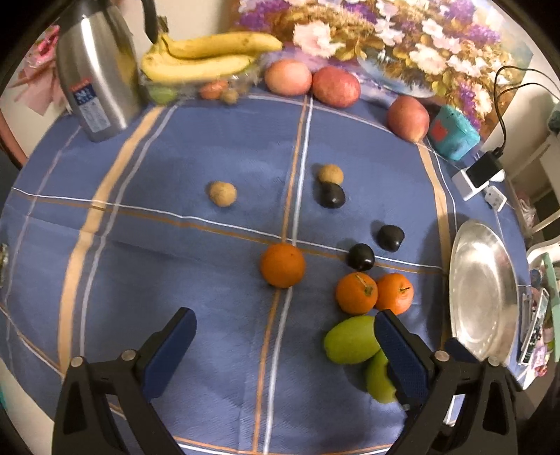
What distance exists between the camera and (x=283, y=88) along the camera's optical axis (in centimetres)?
25.9

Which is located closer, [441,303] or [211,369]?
[211,369]

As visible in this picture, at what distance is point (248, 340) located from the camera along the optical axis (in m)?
0.163

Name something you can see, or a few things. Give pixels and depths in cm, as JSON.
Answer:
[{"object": "mangoes", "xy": [350, 338], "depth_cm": 14.6}]

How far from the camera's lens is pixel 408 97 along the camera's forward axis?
0.240 metres

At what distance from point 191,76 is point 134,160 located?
13.5 centimetres

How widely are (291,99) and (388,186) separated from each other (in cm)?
19.6

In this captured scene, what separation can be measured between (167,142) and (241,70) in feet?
0.462

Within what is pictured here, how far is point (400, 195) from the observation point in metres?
0.236

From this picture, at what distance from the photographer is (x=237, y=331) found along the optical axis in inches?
6.48

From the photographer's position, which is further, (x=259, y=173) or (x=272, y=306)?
(x=259, y=173)

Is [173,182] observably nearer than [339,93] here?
Yes

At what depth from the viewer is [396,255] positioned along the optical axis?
209 mm

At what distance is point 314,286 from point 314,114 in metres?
0.241

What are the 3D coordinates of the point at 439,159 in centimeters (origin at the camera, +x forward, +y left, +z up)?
(29.0, -28.2, 15.7)

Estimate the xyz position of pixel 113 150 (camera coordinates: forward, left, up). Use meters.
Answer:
(0.208, 0.238, 0.134)

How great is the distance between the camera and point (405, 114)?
0.244 metres

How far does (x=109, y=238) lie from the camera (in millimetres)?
171
